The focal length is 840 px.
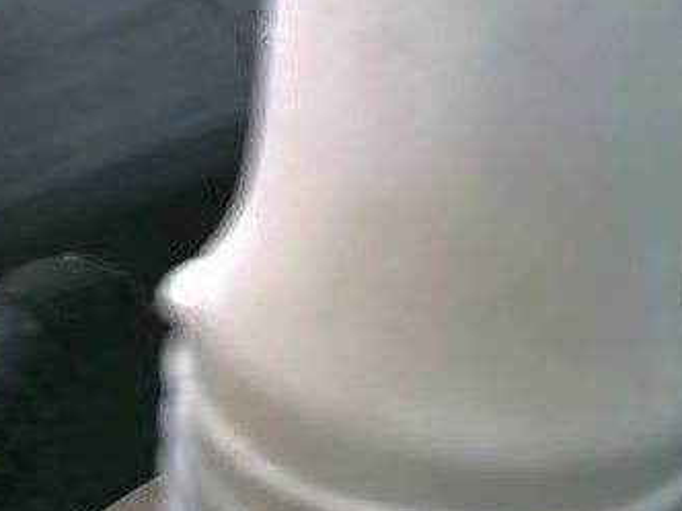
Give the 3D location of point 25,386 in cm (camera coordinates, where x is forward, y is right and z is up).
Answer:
(6.7, -2.5, -1.0)

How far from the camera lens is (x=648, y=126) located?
0.061 m

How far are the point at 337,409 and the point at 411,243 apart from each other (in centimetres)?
1.3

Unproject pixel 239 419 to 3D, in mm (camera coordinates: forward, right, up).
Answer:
(64, -8, -12)

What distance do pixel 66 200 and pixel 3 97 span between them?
5.2 cm

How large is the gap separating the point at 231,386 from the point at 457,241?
2.0cm

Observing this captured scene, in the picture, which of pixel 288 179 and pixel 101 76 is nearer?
pixel 288 179

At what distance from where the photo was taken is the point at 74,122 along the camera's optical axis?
227mm

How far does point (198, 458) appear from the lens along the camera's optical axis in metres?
0.067

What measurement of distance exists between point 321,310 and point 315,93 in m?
0.015

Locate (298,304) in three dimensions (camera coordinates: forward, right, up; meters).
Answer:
(0.061, -0.003, -0.003)

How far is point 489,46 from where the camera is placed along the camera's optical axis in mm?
57

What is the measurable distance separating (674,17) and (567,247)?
0.060ft

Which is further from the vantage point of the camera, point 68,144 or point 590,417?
point 68,144

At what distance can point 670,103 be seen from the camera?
0.203 feet

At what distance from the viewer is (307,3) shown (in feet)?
0.196

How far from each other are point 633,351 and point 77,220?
0.576 feet

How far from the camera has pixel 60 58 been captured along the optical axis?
0.250 meters

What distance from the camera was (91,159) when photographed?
0.216 metres

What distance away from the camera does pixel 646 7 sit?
0.193ft

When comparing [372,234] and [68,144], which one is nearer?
[372,234]
